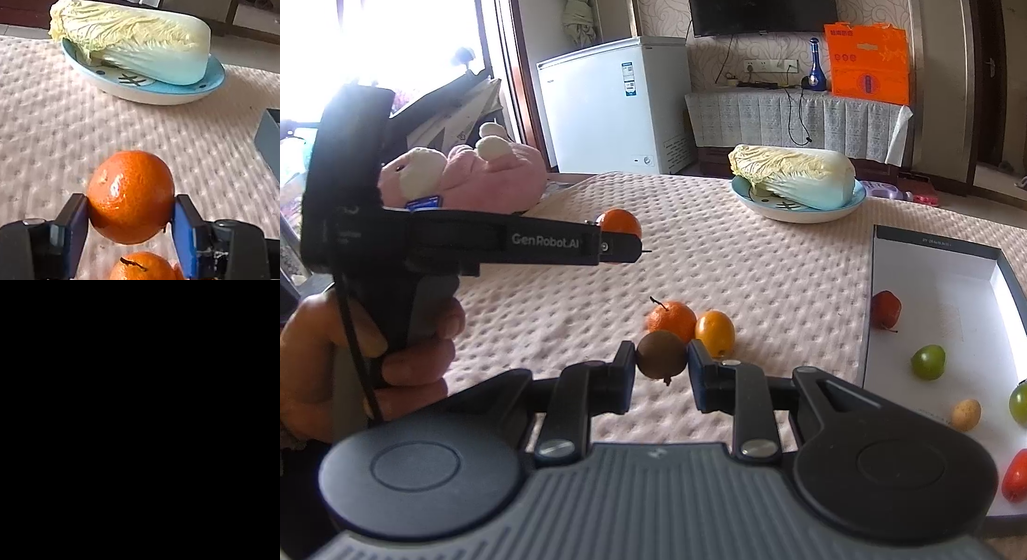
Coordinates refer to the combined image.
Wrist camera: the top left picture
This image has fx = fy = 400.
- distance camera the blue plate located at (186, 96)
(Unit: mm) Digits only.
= 426
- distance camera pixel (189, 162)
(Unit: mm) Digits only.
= 372
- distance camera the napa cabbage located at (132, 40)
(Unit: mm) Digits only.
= 443
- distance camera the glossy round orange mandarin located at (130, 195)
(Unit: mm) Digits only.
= 142
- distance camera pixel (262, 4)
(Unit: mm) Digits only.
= 3349
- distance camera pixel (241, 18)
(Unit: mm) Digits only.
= 2732
